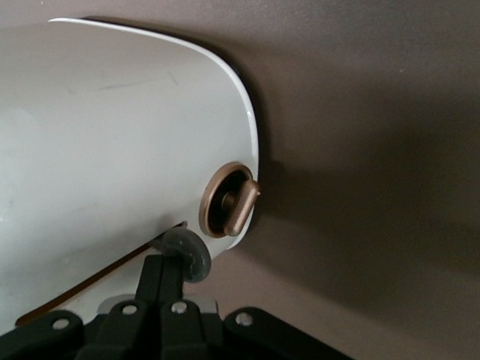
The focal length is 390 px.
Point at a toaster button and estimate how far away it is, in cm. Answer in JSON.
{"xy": [241, 207], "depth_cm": 19.4}
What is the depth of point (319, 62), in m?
0.189
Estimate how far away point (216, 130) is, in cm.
19.0
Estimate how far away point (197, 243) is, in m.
0.160
